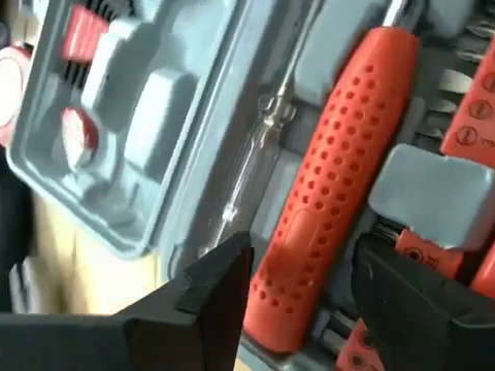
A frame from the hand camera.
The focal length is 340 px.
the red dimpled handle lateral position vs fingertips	Right by 0.7 centimeters
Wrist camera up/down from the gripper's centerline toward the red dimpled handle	Up
